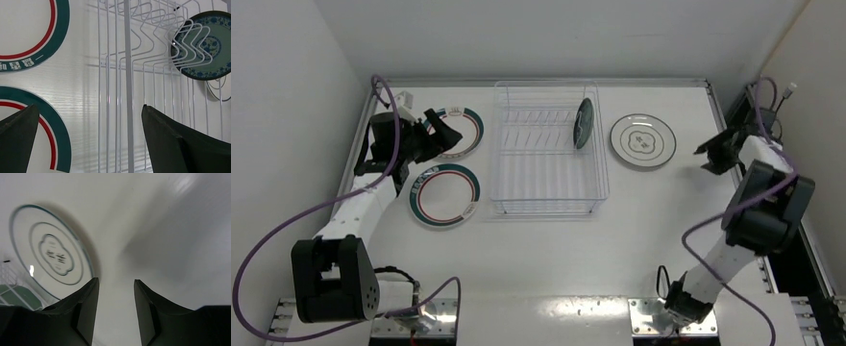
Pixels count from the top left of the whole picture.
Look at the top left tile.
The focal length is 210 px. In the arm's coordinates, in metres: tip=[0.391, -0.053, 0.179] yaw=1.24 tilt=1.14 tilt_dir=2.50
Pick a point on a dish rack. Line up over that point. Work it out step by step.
Dish rack: pixel (127, 63)
Spot straight below the gripper: (26, 116)
Error right in the picture ≈ 0.097 m
Error up in the picture ≈ 0.065 m
Picture right, in the arm's axes = (cos(yaw), sin(yaw)) = (cos(1.24), sin(1.24)) = (0.325, 0.946)
Picture up, in the arm's axes = (-sin(yaw), cos(yaw)) = (-0.946, 0.325)
Move = error right · picture right + error up · picture up = 0.097 · (0.325, 0.946) + 0.065 · (-0.946, 0.325) = (-0.030, 0.113) m
Target = tip + move = (0.391, -0.053) + (-0.030, 0.113) = (0.361, 0.060) m
Length of the move = √((-0.030)² + 0.113²) = 0.117 m
Lined up before the move (within 0.02 m)? 0.117 ≥ 0.02, so no
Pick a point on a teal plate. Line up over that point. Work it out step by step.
Teal plate: pixel (215, 45)
Spot straight below the gripper: (26, 116)
Error right in the picture ≈ 0.352 m
Error up in the picture ≈ 0.144 m
Picture right, in the arm's axes = (cos(yaw), sin(yaw)) = (cos(1.24), sin(1.24)) = (0.325, 0.946)
Picture up, in the arm's axes = (-sin(yaw), cos(yaw)) = (-0.946, 0.325)
Move = error right · picture right + error up · picture up = 0.352 · (0.325, 0.946) + 0.144 · (-0.946, 0.325) = (-0.022, 0.380) m
Target = tip + move = (0.391, -0.053) + (-0.022, 0.380) = (0.369, 0.327) m
Length of the move = √((-0.022)² + 0.380²) = 0.381 m
Lined up before the move (within 0.02 m)? 0.381 ≥ 0.02, so no
